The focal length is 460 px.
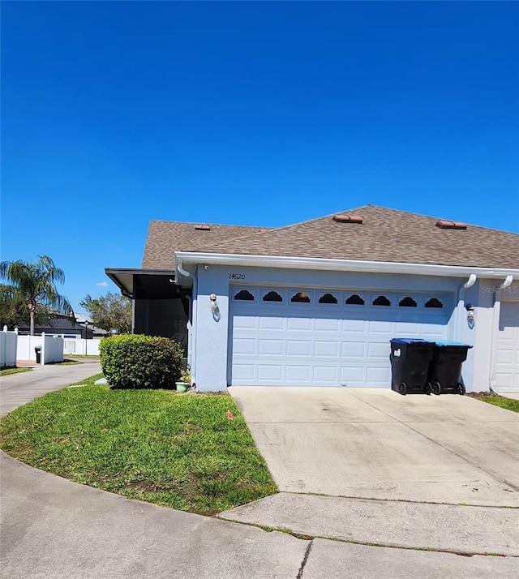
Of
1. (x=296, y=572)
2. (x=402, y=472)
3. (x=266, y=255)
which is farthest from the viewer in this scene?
(x=266, y=255)

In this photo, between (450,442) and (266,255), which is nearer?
(450,442)

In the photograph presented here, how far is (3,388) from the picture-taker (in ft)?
42.0

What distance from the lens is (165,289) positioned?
16203 mm

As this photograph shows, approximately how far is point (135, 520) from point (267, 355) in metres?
6.52

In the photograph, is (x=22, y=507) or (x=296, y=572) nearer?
(x=296, y=572)

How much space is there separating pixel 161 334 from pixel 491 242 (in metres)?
12.1

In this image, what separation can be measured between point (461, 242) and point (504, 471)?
8091 mm

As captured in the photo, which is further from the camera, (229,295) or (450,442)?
(229,295)

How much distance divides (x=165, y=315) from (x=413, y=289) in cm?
1071

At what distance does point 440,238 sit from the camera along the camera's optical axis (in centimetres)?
1245

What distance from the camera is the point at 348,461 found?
223 inches

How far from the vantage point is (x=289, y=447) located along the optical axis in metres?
6.11

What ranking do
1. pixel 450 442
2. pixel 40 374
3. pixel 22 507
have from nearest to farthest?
pixel 22 507
pixel 450 442
pixel 40 374

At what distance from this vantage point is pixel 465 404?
923 centimetres

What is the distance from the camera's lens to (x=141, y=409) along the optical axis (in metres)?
7.88

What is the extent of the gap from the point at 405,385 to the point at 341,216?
199 inches

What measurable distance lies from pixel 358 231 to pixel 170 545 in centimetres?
981

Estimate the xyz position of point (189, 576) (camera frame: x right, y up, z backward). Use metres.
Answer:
(-0.49, -1.99, -3.20)

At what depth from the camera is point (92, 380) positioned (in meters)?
13.3

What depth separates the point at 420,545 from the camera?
12.2 feet

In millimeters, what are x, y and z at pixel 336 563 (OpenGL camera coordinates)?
(567, -2025, -3408)

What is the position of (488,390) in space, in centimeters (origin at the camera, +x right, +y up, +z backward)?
(524, -231, -1053)
